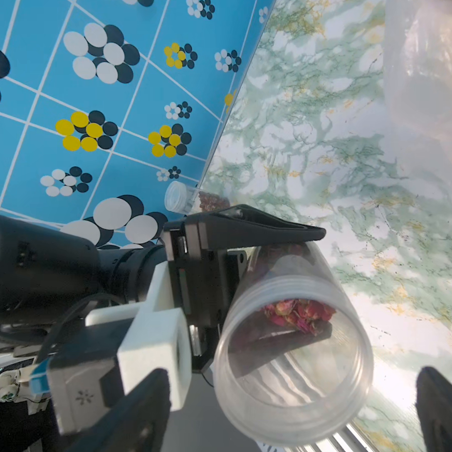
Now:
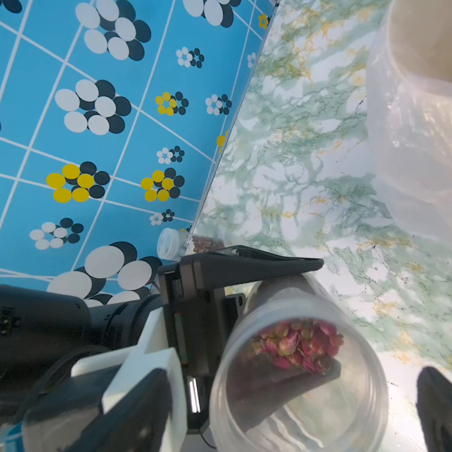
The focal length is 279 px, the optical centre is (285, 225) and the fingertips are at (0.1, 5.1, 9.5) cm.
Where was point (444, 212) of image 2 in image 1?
[449, 147]
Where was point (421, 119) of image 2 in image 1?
[437, 41]
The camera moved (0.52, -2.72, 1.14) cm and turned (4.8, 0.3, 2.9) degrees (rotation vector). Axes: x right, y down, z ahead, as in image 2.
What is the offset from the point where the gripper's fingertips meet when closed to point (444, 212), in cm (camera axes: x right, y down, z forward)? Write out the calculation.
Same point in image 1: (449, 147)
Lens distortion: small, but non-square pixels can throw off triangulation
Estimated depth ≈ 14.9 cm
Right of the camera = (x − centre x) × depth ÷ focal length = (444 − 285) × 14.9 ÷ 279 = 8.5 cm
Down from the camera = (y − centre y) × depth ÷ focal length = (212 − 225) × 14.9 ÷ 279 = -0.7 cm
Offset = (right, down, depth) − fingertips = (8.5, -0.7, 14.9) − (0.1, 5.1, 9.5) = (8.4, -5.8, 5.4) cm
Between the fingers? no
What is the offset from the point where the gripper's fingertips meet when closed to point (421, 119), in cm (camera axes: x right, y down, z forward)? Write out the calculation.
Same point in image 1: (437, 41)
Lens distortion: small, but non-square pixels can throw off triangulation
Estimated depth ≈ 12.3 cm
Right of the camera ≈ 6.0 cm
Down from the camera ≈ -4.4 cm
Offset = (right, down, depth) − fingertips = (6.0, -4.4, 12.3) − (0.1, 5.1, 9.5) = (5.9, -9.5, 2.8) cm
Between the fingers? no
